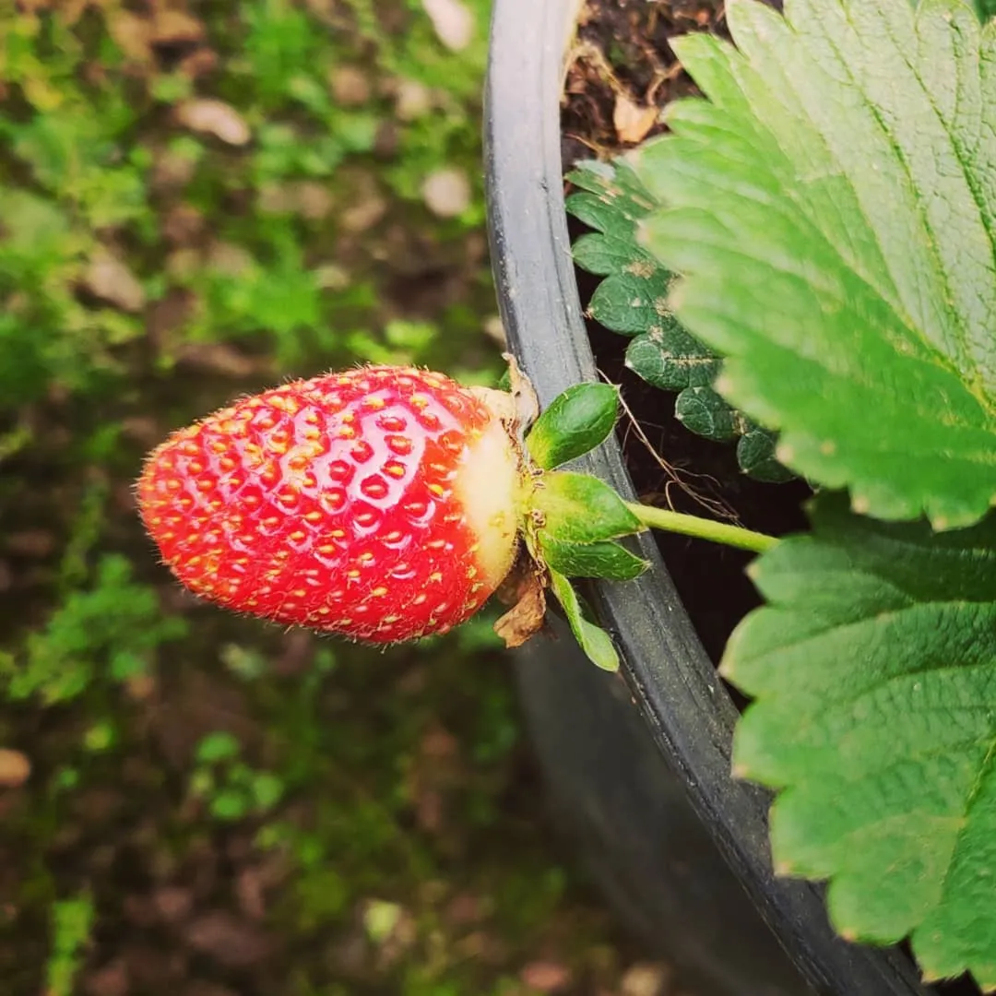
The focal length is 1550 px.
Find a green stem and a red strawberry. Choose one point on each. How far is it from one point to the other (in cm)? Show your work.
Green stem: at (700, 527), depth ≈ 15.7 cm
Red strawberry: at (344, 504), depth ≈ 16.3 cm
Offset in the image plane ≈ 3.7 cm
Depth offset = 16.3 − 15.7 = 0.6 cm
Total distance = √(offset in the image plane² + depth offset²) = √(3.7² + 0.6²) = 3.7 cm
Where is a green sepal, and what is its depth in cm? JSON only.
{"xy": [582, 509], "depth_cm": 15.7}
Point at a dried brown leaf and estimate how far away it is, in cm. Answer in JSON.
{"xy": [214, 120], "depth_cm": 31.0}
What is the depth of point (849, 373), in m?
0.145
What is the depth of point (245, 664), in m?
0.294
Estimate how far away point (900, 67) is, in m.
0.159
